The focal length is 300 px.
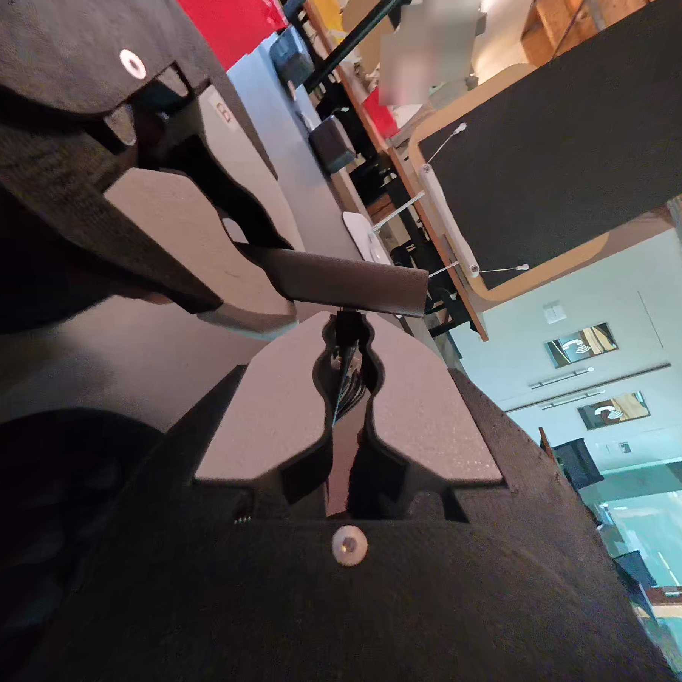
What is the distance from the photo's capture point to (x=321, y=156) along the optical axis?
56.9 centimetres

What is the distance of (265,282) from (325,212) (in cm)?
41.9

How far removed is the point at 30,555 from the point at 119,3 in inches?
6.30

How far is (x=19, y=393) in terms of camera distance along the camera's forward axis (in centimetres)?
12.5

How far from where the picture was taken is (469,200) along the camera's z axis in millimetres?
515

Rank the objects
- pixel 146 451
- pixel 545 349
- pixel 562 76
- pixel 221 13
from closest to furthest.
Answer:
1. pixel 146 451
2. pixel 221 13
3. pixel 562 76
4. pixel 545 349

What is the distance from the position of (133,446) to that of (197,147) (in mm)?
121

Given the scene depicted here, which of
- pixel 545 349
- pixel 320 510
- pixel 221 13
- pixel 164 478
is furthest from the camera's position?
pixel 545 349

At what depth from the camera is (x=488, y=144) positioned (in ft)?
1.631

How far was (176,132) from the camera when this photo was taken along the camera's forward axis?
0.338 feet

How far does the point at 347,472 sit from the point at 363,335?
0.634 ft

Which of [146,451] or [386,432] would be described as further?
[146,451]

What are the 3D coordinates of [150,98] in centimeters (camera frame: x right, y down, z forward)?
(-5.9, -7.5, 9.4)

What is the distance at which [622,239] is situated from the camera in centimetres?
407.6

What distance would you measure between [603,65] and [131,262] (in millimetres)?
731

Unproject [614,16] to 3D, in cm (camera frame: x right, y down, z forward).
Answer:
(295.6, -351.2, 313.7)

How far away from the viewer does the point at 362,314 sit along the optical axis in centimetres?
12.8

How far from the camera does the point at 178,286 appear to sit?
0.089 metres

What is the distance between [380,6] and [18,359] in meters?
1.776

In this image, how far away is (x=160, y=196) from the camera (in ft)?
0.284

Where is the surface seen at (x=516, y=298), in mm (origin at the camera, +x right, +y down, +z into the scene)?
(2557, -624, 4330)

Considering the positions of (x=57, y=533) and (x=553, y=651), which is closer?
(x=553, y=651)

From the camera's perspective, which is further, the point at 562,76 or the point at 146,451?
the point at 562,76
